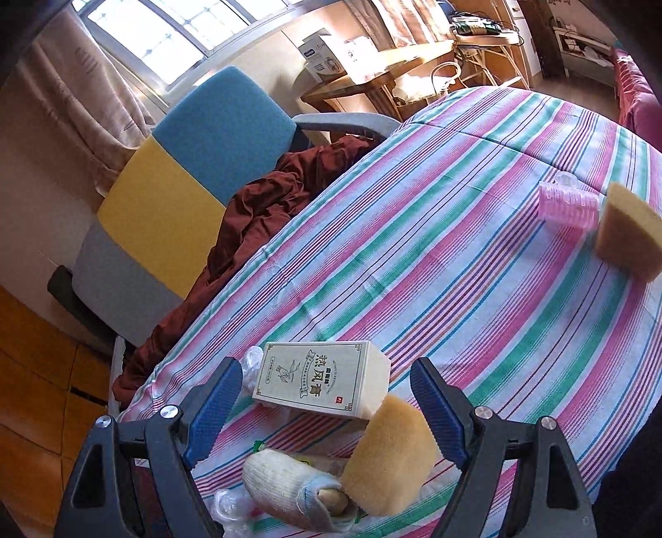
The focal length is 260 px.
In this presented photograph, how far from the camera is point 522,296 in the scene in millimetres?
148

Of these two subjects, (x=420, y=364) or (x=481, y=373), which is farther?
(x=481, y=373)

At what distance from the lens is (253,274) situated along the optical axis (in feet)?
1.167

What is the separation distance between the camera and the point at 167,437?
0.182 ft

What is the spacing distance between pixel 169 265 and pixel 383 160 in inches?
31.55

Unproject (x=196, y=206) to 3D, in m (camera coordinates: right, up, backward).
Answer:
(-0.427, 0.275, -0.738)

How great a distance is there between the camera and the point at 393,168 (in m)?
0.305

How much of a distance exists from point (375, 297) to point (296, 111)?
1104 mm

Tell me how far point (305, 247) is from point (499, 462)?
299 mm

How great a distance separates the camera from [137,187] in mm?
640

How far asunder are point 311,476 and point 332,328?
0.461 feet

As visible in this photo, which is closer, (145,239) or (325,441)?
(325,441)

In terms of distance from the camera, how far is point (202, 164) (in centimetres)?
68.3

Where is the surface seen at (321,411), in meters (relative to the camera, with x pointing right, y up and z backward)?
(-0.002, -0.076, -0.145)

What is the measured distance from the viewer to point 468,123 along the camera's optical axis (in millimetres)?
270

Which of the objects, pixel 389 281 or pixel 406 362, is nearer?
pixel 406 362

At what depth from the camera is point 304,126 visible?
0.713 metres
